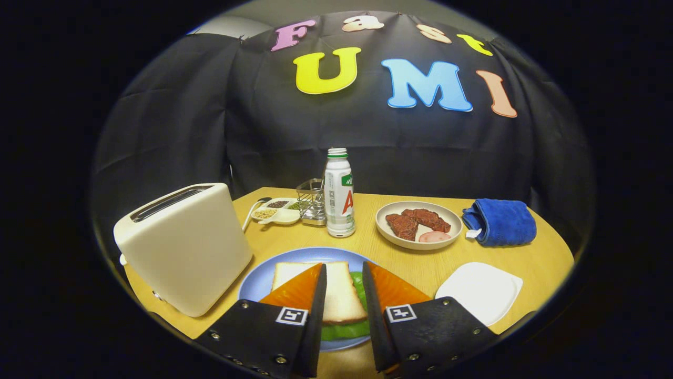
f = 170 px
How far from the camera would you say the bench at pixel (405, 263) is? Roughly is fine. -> Around 27 centimetres.
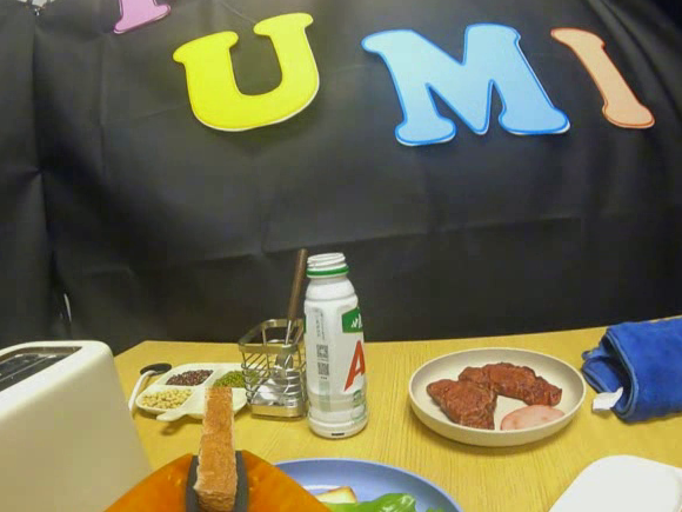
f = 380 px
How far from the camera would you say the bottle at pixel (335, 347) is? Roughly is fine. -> Around 34 centimetres.
